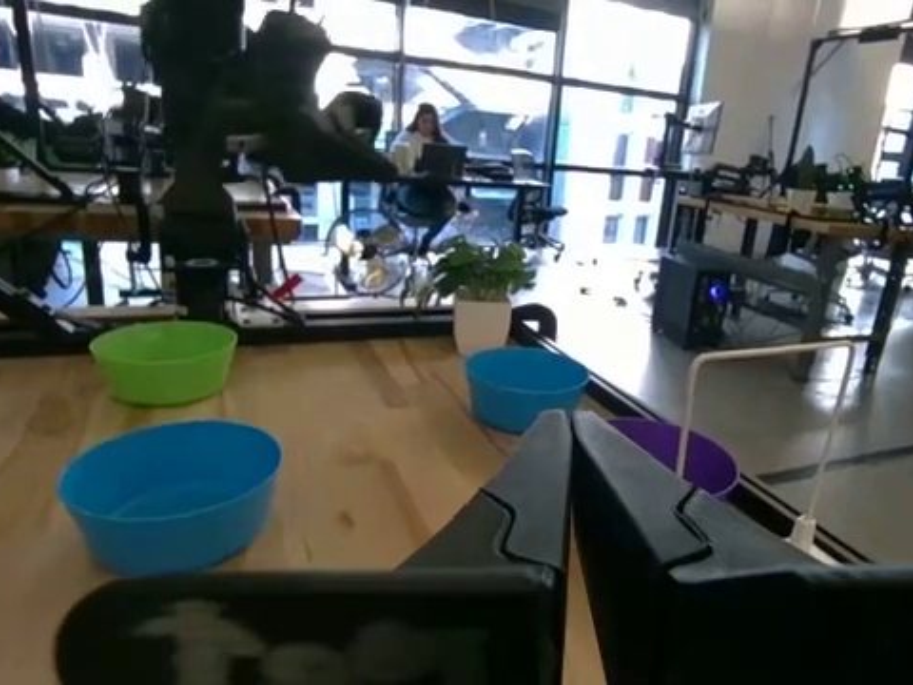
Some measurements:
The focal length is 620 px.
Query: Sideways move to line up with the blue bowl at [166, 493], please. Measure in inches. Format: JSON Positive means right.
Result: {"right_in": -9.9}
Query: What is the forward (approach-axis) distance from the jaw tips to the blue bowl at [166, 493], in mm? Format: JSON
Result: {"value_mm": 253}
